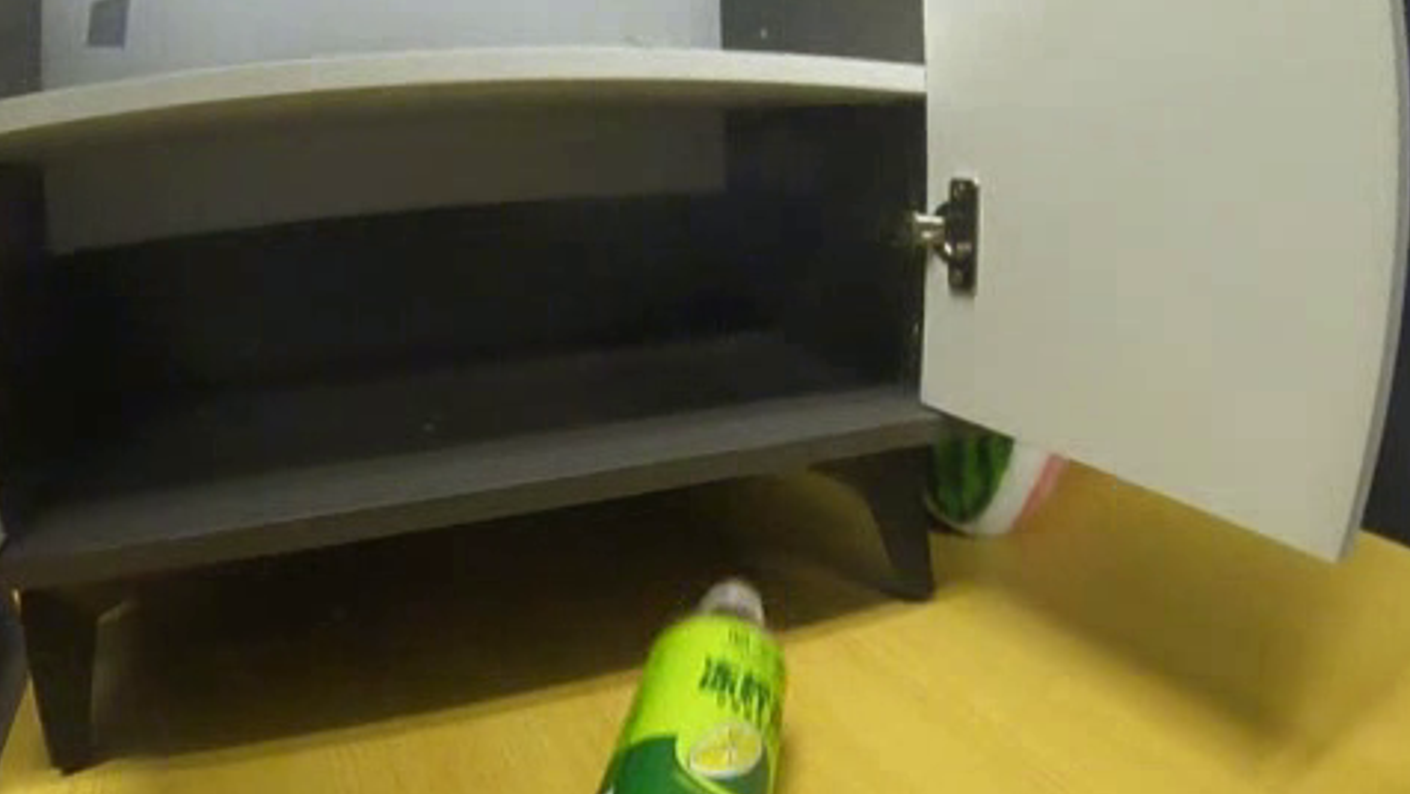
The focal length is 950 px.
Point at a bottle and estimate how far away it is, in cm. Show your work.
Position in the image: (688, 759)
Opposite edges: (614, 745), (781, 771)
Apparent size = √((781 - 614)² + (771 - 745)²) = 169 px
Real size ≈ 5.8 cm
Depth = focal length × real size / apparent size = 950 × 5.8 / 169 = 32.6 cm
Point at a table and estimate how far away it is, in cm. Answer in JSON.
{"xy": [1266, 730], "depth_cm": 37.5}
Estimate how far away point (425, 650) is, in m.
0.47
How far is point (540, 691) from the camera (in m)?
0.44
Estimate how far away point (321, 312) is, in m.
0.57
